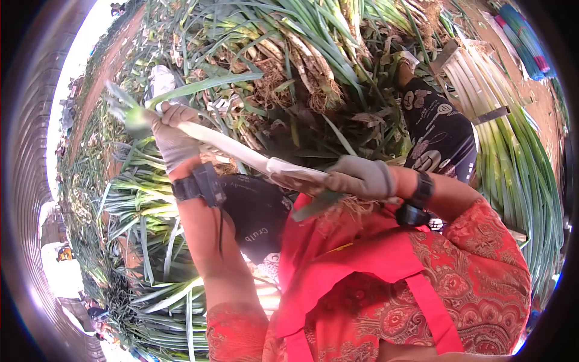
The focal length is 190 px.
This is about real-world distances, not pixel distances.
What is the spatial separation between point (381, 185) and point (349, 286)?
15.1 cm

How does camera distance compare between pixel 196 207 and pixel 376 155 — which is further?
pixel 376 155

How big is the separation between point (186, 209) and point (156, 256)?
772 mm

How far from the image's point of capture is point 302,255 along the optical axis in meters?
0.374

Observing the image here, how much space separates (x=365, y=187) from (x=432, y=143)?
0.276 metres

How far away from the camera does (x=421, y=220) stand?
25.2 centimetres

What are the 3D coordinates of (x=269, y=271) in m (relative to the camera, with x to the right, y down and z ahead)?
(-0.054, 0.209, 0.376)

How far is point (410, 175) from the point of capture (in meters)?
0.252

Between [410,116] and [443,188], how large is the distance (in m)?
0.381

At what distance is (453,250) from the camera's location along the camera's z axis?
0.167 m

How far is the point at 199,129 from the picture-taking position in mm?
260

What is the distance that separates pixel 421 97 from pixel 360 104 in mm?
224

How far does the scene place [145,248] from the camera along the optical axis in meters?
0.585

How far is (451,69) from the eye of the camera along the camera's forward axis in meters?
0.386

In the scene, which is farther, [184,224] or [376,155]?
[376,155]

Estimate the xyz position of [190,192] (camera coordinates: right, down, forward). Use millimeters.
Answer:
(-165, 23, 265)

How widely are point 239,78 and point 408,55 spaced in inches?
28.11

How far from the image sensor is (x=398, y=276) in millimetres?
171

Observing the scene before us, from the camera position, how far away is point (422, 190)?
0.245 meters

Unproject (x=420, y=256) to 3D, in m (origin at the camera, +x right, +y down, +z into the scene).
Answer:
(0.175, 0.108, 0.196)
